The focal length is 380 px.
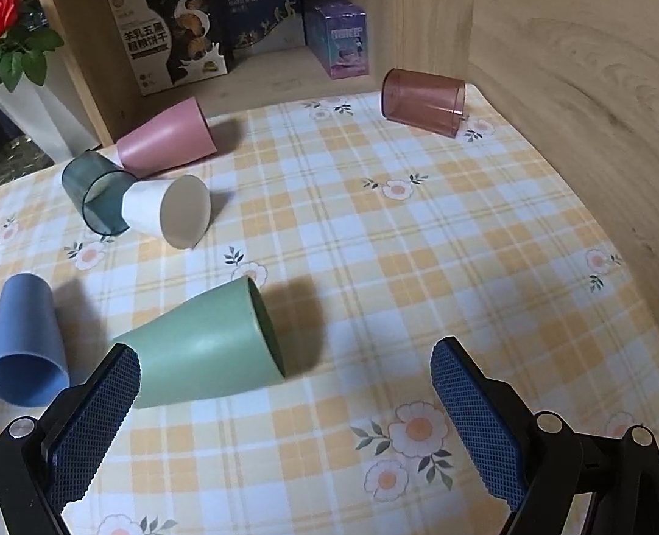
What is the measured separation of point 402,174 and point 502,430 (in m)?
0.334

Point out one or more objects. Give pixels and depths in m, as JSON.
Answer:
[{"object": "checked tablecloth", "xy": [349, 232], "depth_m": 0.332}, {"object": "blue cup", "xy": [24, 341], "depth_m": 0.197}, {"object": "green cup", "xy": [197, 353], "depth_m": 0.201}]

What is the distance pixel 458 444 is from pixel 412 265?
148mm

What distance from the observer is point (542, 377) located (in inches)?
9.46

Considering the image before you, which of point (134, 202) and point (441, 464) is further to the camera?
point (134, 202)

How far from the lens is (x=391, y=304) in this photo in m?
0.286

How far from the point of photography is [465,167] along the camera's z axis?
0.383m

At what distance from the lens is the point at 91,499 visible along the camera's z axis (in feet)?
0.622

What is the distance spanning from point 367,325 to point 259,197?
0.174 metres

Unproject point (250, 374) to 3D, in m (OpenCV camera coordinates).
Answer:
(-0.045, 0.062, 0.209)

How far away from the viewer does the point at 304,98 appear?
533mm

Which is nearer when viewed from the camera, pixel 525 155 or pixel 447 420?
pixel 447 420

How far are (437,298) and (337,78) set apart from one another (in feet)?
1.456

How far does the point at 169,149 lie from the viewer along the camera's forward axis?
368 mm

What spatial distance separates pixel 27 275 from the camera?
25.4 cm

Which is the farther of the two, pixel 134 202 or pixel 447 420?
pixel 134 202

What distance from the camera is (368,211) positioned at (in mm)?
346

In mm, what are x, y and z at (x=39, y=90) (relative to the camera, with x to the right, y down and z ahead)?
(-382, -237, 350)
